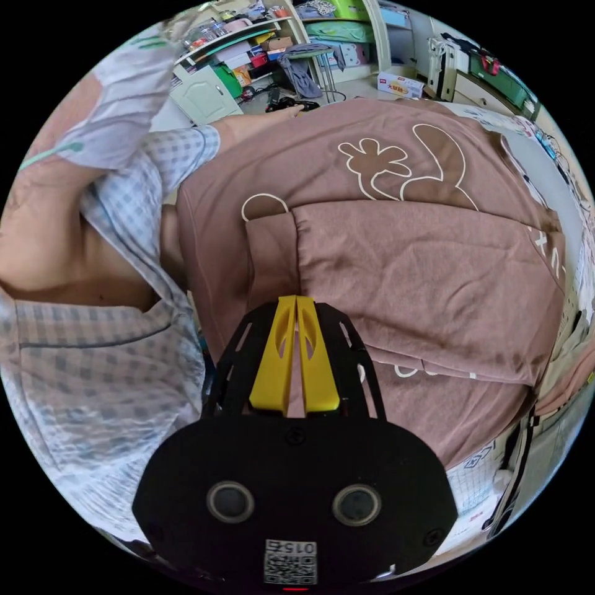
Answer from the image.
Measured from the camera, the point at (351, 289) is 16.4 centimetres away.
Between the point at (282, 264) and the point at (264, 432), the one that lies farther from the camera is the point at (282, 264).
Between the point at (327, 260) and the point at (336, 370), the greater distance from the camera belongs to the point at (327, 260).
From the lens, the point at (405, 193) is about 16.5 centimetres away.
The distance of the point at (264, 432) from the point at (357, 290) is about 14.6 centimetres.
